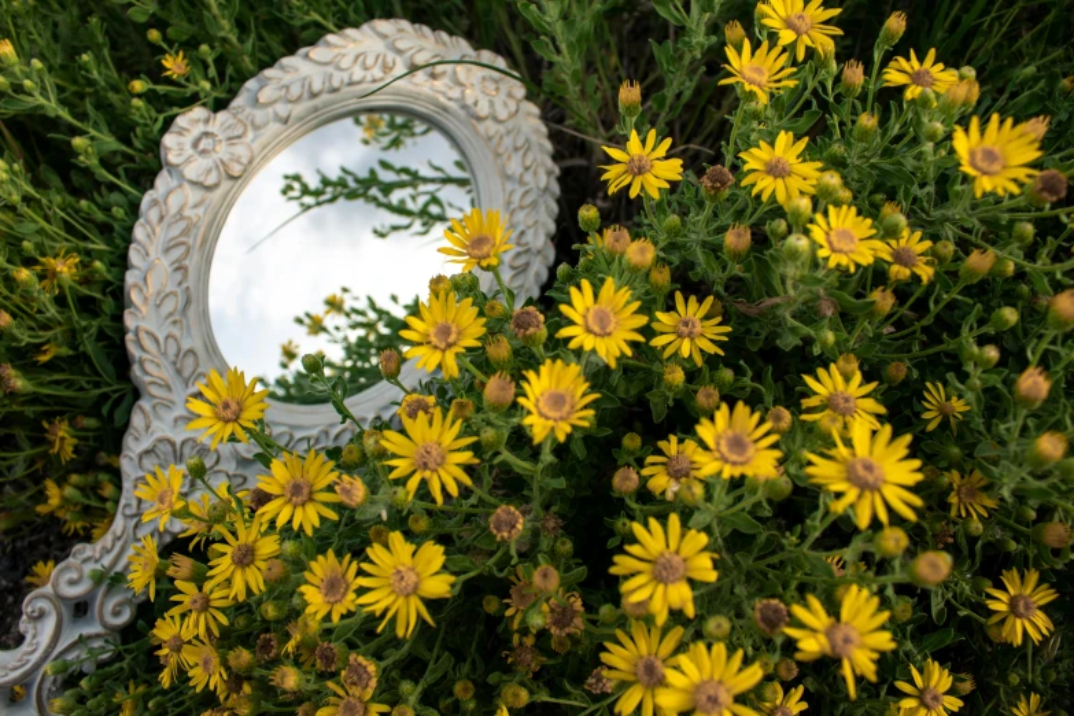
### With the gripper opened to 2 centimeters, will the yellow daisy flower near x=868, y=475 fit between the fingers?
No

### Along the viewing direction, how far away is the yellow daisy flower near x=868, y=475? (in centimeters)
It's 26.8 centimeters away.

